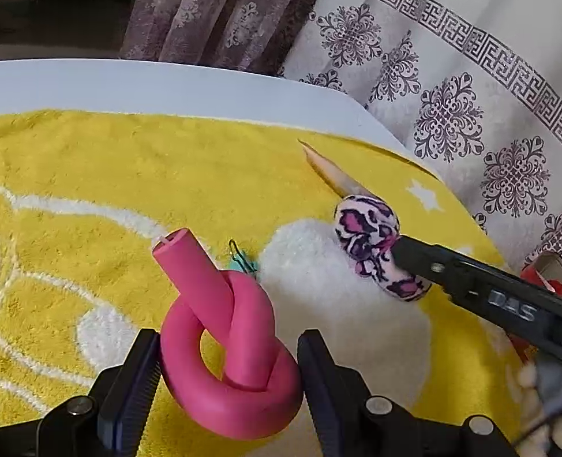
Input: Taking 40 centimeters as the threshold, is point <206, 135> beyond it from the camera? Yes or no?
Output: no
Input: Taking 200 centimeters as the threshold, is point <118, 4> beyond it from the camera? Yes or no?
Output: yes
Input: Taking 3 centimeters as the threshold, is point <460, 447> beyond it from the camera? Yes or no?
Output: yes
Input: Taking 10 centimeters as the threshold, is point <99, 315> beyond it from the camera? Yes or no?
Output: yes
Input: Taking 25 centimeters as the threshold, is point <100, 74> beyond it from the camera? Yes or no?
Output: yes
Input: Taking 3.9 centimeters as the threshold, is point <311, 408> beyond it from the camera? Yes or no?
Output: yes
